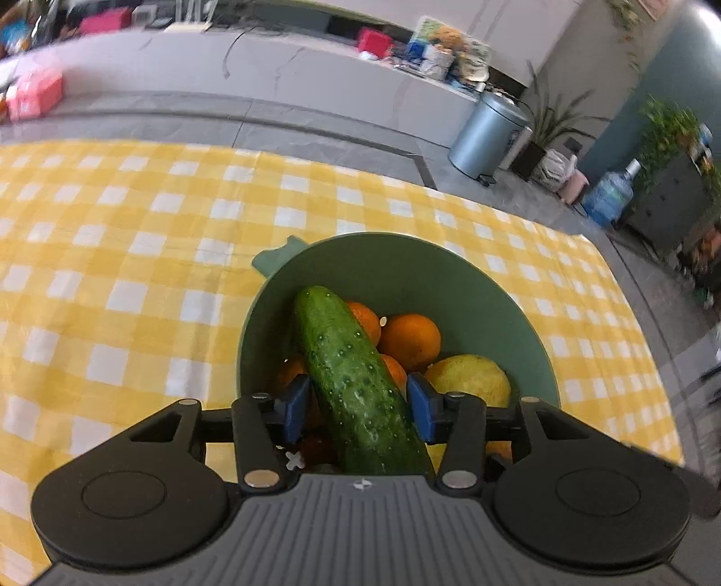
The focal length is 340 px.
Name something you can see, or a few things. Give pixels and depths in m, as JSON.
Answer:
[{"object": "green bowl", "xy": [383, 244], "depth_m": 0.187}, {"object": "yellow-and-white checked tablecloth", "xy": [135, 253], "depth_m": 0.217}, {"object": "dark green cucumber", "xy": [352, 374], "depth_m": 0.133}]

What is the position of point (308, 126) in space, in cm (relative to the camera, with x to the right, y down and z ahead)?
(-21.7, -71.6, 124.0)

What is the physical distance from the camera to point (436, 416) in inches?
3.98

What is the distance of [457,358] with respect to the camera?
20.3 centimetres

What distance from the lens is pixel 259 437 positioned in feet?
0.25

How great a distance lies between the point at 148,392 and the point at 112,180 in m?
0.22

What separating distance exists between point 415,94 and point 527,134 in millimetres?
646

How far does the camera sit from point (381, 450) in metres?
0.11

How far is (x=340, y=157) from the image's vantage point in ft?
3.84

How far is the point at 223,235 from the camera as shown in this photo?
0.26 m

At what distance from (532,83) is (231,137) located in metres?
1.65

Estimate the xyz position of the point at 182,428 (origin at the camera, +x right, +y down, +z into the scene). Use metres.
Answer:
(-0.048, 0.034, 0.076)

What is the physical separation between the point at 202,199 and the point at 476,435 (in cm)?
28.8

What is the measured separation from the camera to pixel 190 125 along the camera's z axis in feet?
3.35

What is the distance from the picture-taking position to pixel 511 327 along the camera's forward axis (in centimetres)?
19.9

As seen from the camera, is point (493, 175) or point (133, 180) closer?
point (133, 180)

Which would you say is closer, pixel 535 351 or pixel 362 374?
pixel 362 374

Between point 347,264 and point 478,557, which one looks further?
point 347,264
